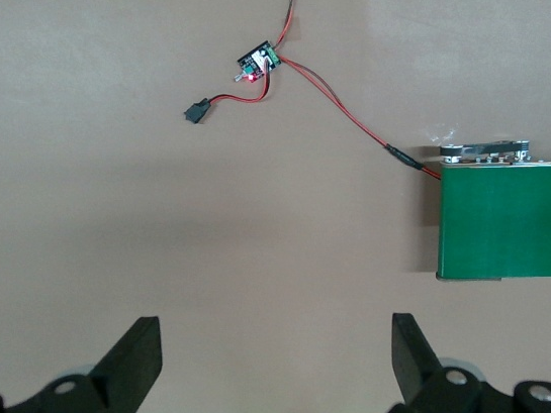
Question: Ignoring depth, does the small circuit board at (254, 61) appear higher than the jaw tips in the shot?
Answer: yes

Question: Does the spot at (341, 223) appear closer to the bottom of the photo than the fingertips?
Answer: no

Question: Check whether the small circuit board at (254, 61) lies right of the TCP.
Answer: no

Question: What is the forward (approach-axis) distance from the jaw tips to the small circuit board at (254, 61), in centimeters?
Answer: 37.2 cm

